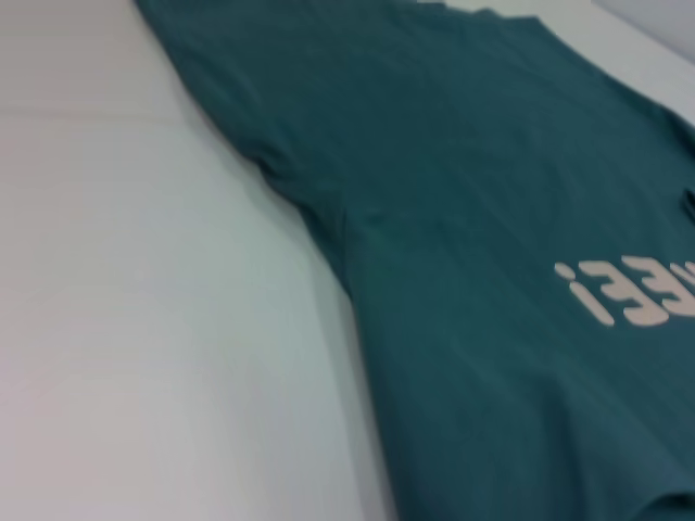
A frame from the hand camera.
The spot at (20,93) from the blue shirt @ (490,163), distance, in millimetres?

307 millimetres

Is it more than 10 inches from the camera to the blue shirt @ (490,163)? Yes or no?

Yes

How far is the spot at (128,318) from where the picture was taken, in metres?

0.267 metres

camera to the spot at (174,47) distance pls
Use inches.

18.4 inches

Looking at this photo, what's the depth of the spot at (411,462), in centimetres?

24.8 centimetres

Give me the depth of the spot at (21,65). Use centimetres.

39.4 centimetres

